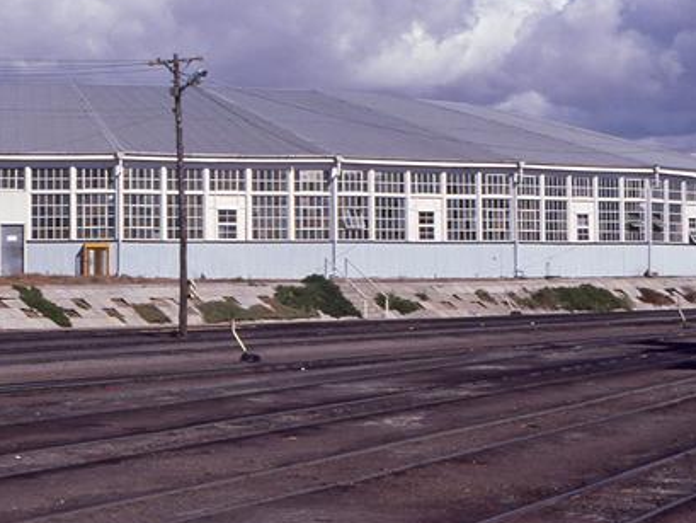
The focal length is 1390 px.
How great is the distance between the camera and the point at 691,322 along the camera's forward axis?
58.1 metres

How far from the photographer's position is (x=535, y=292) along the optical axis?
234 ft

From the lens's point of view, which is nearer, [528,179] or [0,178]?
[0,178]

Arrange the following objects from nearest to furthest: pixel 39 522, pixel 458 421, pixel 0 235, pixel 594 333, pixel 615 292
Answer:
pixel 39 522 < pixel 458 421 < pixel 594 333 < pixel 0 235 < pixel 615 292

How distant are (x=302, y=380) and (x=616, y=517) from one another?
53.1ft

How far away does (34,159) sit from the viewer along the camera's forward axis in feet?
211

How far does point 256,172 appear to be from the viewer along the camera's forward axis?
225 feet

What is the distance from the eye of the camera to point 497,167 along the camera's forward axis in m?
74.6

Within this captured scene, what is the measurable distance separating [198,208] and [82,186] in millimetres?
5835

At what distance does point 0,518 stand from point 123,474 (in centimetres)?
312

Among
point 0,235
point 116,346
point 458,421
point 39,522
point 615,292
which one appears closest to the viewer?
point 39,522

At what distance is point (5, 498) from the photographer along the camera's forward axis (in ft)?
49.9

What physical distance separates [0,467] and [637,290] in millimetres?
62552

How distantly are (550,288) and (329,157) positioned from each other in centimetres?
1342

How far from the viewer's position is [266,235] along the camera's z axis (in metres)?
68.4

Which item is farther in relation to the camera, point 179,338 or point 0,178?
point 0,178

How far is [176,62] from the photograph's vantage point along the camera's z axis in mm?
51356

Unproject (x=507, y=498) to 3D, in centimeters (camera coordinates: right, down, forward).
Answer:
(177, 262, 1567)

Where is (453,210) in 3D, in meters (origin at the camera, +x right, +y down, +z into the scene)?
(5.53, -2.69, 73.85)

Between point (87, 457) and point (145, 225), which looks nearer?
point (87, 457)

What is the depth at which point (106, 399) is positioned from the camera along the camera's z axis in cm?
2581

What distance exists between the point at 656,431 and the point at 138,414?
8.41 metres

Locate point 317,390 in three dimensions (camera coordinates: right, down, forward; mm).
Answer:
(-619, 2592, 27989)
